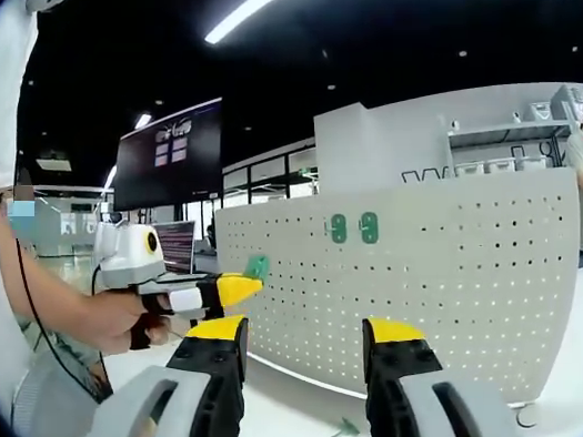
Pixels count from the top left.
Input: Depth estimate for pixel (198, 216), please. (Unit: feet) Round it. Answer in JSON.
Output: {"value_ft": 16}
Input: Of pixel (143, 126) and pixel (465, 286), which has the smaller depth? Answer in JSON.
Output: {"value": "pixel (465, 286)"}
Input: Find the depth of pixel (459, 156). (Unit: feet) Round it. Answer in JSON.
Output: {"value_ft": 7}
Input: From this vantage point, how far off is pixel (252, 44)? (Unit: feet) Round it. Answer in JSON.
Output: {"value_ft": 6}
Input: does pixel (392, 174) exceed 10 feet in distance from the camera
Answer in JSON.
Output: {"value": false}
